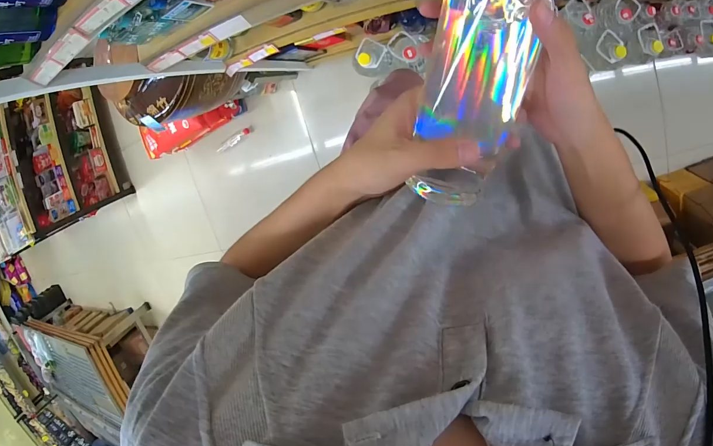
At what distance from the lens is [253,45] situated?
86.6cm

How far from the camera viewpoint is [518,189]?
326mm

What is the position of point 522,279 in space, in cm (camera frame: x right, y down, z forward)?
(10.9, 4.0, 22.3)

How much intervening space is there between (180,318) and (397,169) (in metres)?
0.221

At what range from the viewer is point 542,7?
0.164m

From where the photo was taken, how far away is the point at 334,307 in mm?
234

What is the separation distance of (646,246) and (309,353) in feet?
1.061

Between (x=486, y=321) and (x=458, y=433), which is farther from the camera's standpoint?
(x=486, y=321)

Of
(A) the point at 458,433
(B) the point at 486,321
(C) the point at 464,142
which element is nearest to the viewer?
(A) the point at 458,433

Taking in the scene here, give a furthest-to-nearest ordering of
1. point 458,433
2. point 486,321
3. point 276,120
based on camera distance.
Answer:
point 276,120
point 486,321
point 458,433

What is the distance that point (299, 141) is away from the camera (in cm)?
173.4

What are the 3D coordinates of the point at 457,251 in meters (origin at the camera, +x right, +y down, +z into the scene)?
(0.078, 0.023, 0.275)

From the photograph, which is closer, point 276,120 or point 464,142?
point 464,142

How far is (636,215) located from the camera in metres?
0.266

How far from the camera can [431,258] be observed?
26.4 cm

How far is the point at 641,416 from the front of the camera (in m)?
0.139

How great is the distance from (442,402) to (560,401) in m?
0.071

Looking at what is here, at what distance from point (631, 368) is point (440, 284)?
0.474ft

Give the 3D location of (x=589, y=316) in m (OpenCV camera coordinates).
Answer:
(0.149, 0.065, 0.195)

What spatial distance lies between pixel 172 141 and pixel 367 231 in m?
1.522

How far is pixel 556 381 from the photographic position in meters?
0.169

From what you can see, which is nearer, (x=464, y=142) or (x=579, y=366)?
(x=579, y=366)

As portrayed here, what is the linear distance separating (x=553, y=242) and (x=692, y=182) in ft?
4.727
